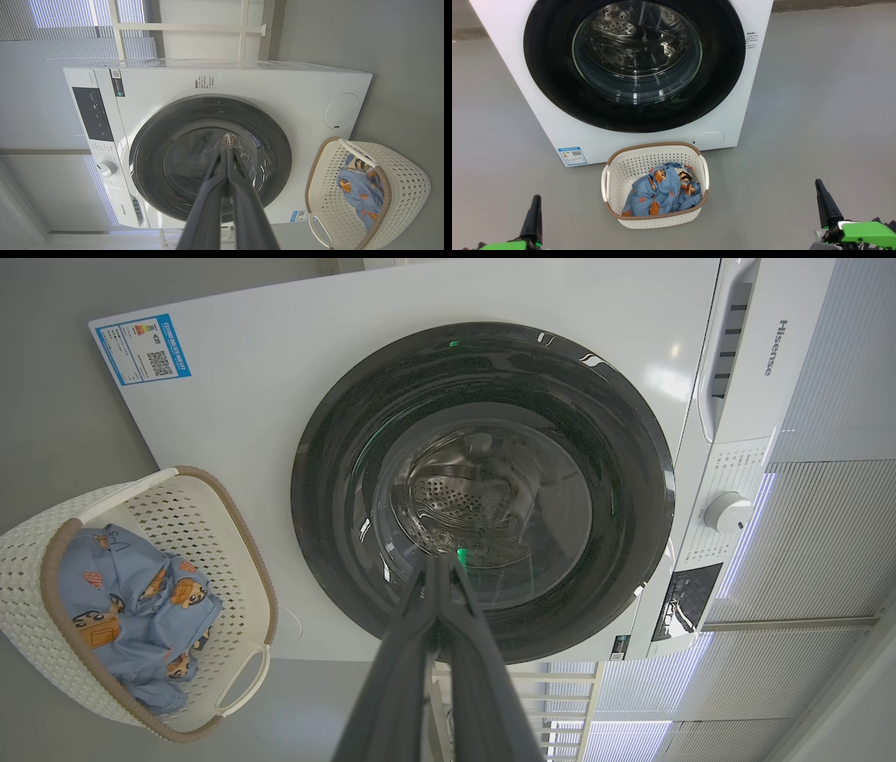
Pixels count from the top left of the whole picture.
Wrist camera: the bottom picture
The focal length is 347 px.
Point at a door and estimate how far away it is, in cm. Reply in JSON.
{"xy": [336, 468], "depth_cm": 38.2}
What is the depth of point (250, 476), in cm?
42.7
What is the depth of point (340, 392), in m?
0.34
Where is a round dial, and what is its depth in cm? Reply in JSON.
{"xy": [728, 511], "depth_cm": 40.7}
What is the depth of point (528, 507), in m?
0.47
